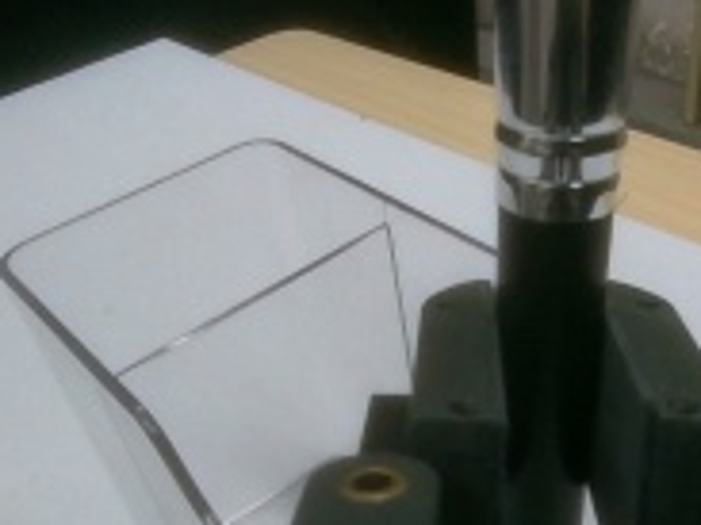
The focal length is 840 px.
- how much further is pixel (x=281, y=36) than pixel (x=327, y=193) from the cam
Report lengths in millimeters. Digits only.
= 410
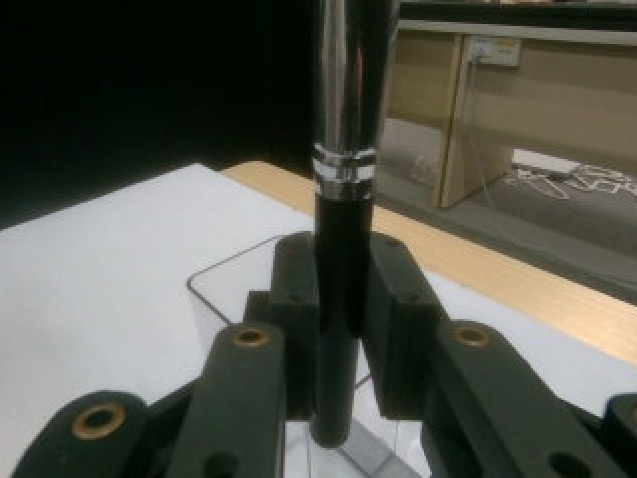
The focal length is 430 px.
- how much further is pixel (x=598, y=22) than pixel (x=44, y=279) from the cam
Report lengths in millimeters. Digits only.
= 838
